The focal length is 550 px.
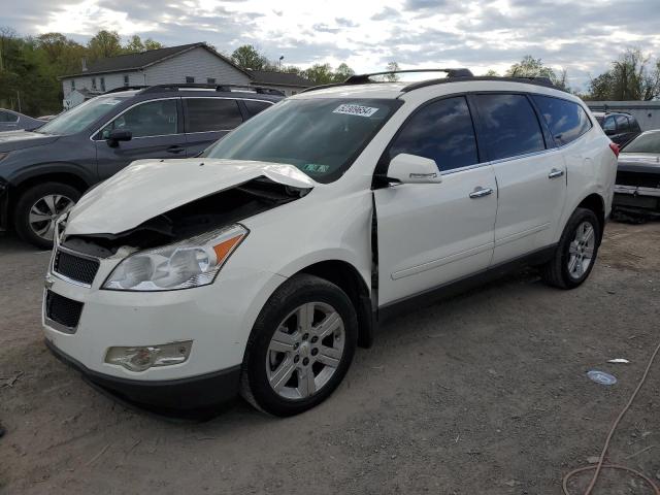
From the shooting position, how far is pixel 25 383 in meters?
3.47

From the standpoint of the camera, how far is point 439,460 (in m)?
2.78

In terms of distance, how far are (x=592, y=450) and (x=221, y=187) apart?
2.36m

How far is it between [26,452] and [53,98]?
74.1 m

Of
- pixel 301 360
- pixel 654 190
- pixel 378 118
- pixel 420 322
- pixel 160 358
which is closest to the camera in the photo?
pixel 160 358

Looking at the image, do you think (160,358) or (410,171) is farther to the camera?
(410,171)

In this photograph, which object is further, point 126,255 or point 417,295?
point 417,295

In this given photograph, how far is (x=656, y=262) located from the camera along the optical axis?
6379 mm

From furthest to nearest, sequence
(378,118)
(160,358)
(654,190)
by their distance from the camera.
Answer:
(654,190), (378,118), (160,358)

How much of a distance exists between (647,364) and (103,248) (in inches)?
142

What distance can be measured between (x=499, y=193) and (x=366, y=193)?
1.33m

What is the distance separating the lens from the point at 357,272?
10.8ft

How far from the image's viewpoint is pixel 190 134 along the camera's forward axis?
742 cm

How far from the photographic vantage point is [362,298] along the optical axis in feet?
11.1

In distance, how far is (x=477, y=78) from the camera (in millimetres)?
4328

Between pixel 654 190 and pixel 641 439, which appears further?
pixel 654 190

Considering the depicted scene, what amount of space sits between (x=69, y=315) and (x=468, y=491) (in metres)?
2.13

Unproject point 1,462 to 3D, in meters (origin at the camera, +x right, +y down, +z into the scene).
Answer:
(-1.63, 1.07, 2.74)

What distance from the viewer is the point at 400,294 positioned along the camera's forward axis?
3.59 meters

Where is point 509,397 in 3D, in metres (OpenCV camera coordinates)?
(1.10, 0.92, 3.37)

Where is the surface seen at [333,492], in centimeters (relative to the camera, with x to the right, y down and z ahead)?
(2, 113, 255)

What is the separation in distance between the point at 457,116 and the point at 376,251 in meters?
1.33

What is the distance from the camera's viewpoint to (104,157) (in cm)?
681
